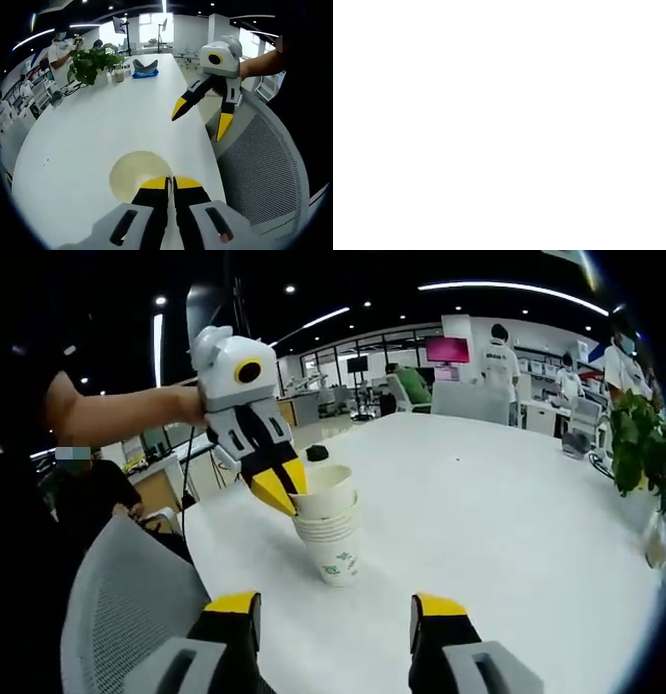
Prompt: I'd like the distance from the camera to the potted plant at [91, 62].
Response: 41.9 cm

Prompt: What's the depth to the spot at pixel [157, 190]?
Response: 8.1 cm

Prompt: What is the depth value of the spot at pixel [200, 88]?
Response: 21.6 cm

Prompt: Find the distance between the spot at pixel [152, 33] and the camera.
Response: 370.0 cm

